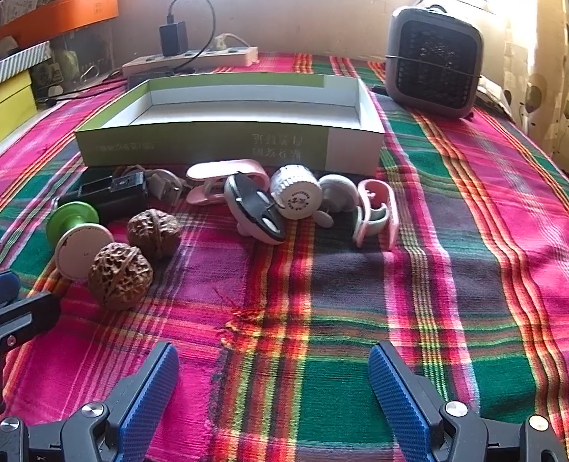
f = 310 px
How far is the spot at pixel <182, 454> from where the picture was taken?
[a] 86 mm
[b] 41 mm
[a] 86 mm
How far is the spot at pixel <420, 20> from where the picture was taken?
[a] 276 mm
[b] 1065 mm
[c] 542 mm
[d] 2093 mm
[a] 276 mm
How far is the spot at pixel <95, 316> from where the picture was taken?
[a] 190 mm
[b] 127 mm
[b] 127 mm
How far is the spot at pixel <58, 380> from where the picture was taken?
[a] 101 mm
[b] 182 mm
[a] 101 mm
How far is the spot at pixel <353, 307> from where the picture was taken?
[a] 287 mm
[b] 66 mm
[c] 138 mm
[c] 138 mm
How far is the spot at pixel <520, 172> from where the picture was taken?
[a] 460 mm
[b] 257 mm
[b] 257 mm
